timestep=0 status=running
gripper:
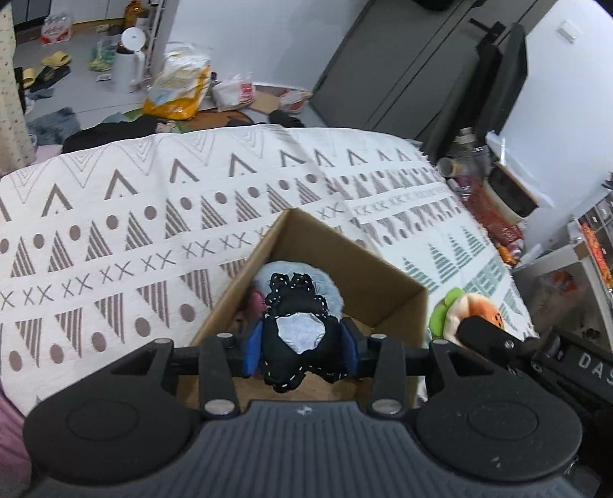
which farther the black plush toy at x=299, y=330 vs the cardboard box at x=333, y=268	The cardboard box.
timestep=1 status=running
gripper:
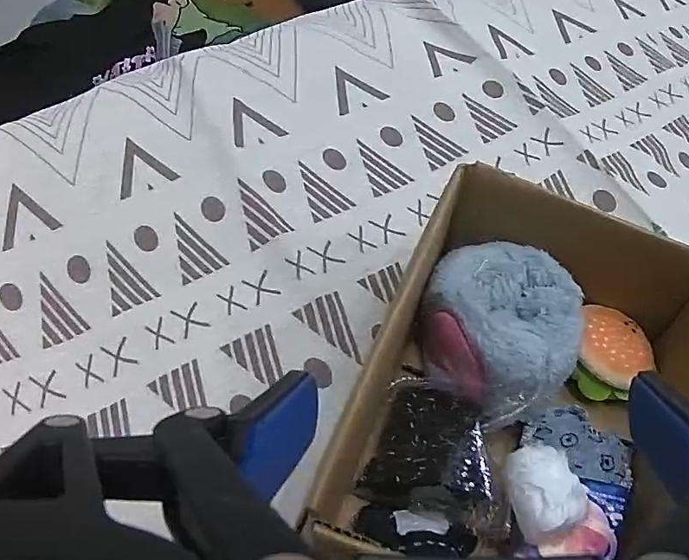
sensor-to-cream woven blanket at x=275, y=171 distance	40.8 cm.
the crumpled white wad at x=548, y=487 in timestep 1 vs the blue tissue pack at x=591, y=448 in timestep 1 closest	The crumpled white wad.
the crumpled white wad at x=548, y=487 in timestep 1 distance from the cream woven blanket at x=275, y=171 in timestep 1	25.4 cm.
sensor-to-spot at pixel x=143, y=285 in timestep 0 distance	24.0 cm.
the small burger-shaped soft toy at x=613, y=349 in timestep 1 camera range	32.4 cm.
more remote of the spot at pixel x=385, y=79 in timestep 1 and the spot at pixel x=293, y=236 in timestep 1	The spot at pixel x=385, y=79 in timestep 1.
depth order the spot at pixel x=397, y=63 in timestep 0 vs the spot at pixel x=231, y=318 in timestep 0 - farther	The spot at pixel x=397, y=63 in timestep 0.
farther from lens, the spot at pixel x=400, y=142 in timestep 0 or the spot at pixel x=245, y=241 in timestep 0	The spot at pixel x=400, y=142 in timestep 0.
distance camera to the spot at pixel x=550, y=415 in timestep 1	32.5 cm.
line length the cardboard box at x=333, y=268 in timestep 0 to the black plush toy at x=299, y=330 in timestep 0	14.1 cm.
